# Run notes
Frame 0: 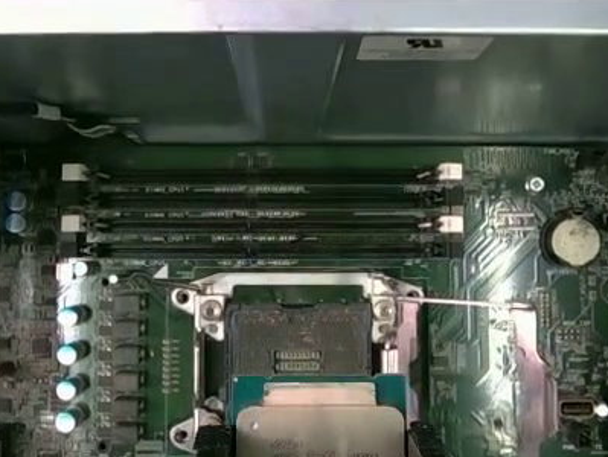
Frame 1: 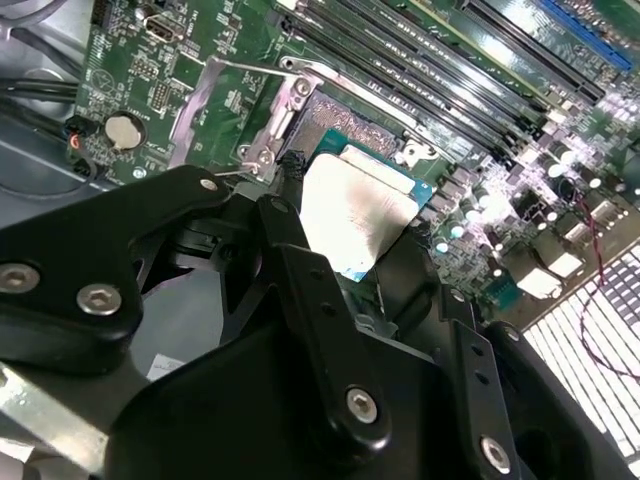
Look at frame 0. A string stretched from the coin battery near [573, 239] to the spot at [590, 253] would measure 0.3 inches.
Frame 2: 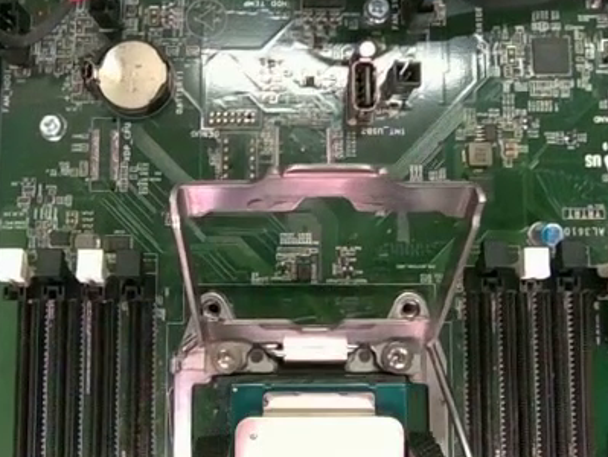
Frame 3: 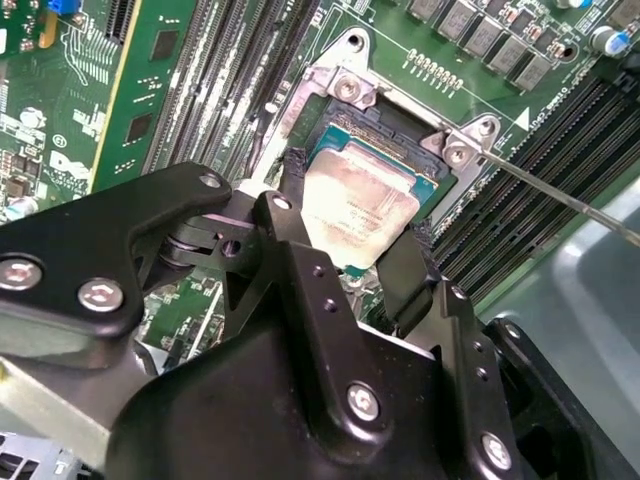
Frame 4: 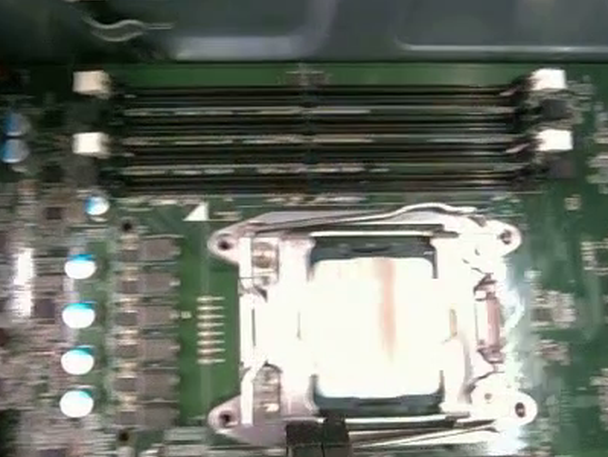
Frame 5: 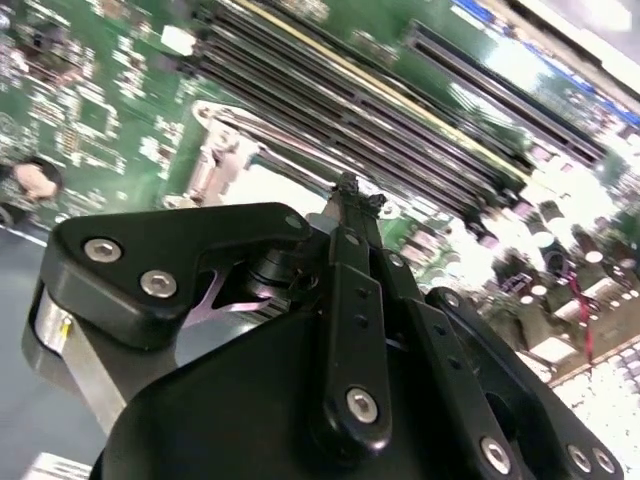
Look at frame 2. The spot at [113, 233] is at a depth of 6.7 inches.
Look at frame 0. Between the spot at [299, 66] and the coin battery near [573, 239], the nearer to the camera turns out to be the spot at [299, 66].
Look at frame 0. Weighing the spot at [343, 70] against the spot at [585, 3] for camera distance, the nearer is the spot at [585, 3].
